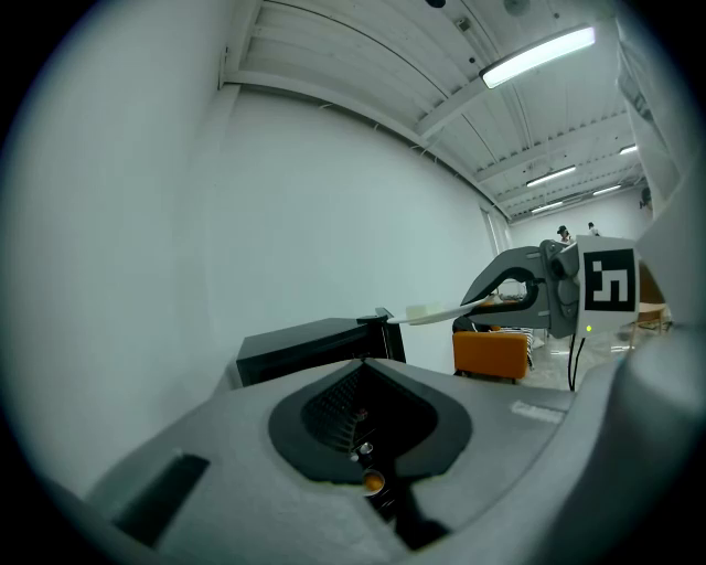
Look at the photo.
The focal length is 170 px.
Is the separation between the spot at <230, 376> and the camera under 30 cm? no
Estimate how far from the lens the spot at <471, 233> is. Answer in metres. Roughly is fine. 2.24 m
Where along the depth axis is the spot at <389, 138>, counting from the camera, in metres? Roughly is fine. 1.49 m
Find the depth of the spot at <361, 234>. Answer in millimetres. 1054 mm
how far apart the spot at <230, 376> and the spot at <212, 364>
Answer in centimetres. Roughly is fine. 9 cm
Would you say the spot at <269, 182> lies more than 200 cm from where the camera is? no
